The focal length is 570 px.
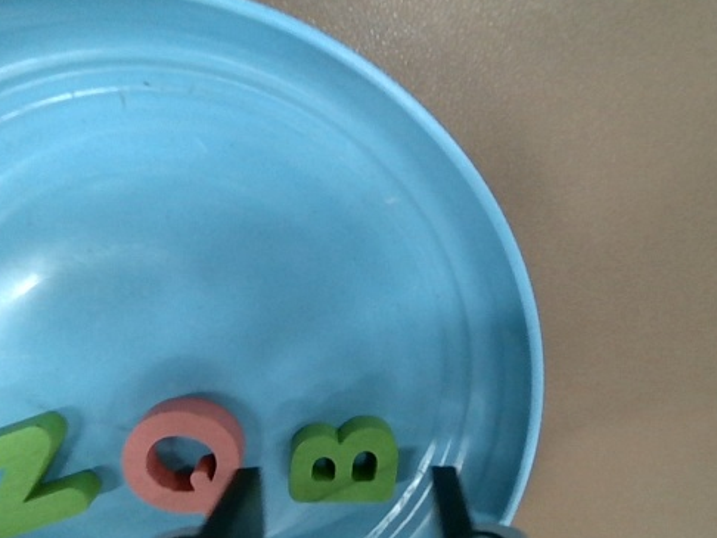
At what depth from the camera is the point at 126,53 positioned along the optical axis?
13.2 cm

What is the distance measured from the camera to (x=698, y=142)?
156mm

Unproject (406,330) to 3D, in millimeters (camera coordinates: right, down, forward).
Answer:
(13, 17, 158)

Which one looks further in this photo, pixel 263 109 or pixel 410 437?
pixel 410 437

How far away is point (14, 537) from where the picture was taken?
162 mm

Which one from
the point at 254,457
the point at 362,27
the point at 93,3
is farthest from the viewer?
the point at 254,457

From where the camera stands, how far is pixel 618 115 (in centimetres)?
15.4

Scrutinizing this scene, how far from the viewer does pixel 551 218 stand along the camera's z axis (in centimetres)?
15.9

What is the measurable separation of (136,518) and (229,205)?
0.319 feet

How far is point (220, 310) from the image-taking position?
15.6cm

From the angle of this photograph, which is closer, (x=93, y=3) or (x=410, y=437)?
(x=93, y=3)

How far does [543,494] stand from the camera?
0.18 m

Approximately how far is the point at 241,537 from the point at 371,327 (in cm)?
6.2

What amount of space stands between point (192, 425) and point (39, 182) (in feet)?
0.24

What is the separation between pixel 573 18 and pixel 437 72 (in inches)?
1.50

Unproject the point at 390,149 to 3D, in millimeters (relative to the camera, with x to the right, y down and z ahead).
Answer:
(8, -28, 136)

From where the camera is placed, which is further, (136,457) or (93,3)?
(136,457)

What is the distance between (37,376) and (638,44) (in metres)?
0.18

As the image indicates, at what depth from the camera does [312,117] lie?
13.8cm

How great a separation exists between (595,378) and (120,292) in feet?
0.46

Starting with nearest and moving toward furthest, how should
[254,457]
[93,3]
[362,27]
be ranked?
1. [93,3]
2. [362,27]
3. [254,457]

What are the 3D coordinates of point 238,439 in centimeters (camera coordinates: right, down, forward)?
(-3.4, 4.8, 16.0)

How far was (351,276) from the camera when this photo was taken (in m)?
0.15
